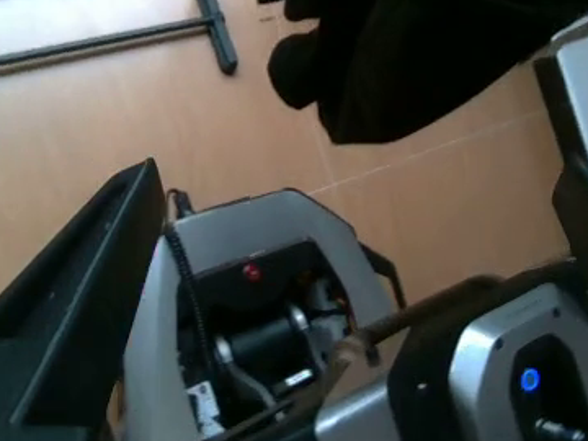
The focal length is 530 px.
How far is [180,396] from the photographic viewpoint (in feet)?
2.85

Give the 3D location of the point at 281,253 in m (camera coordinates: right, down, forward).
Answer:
(-0.021, 0.060, 0.971)

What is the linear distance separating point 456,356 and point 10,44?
1.06 metres

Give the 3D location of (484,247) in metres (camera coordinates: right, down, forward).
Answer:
(0.551, 0.078, 1.510)

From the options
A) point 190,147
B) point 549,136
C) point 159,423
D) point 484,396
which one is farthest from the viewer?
point 549,136

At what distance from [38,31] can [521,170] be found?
1342mm

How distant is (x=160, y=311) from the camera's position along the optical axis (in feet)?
2.86

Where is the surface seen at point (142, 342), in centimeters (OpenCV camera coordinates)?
(-23.8, 19.2, 86.3)

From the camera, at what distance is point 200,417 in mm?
901

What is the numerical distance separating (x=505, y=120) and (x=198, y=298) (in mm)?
1144

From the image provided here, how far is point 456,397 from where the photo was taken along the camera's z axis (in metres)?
0.34

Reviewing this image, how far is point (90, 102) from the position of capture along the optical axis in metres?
1.11

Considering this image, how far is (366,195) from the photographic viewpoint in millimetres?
1363

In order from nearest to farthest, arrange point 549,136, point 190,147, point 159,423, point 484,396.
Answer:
1. point 484,396
2. point 159,423
3. point 190,147
4. point 549,136

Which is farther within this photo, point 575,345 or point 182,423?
point 182,423

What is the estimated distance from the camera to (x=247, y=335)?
38.21 inches

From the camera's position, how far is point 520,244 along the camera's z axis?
1569mm

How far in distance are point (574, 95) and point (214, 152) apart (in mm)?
1147

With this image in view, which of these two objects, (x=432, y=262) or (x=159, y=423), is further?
(x=432, y=262)

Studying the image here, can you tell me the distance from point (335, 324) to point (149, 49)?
712mm

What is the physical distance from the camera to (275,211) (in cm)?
97.2

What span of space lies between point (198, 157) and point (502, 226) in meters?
0.91

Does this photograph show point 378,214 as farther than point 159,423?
Yes
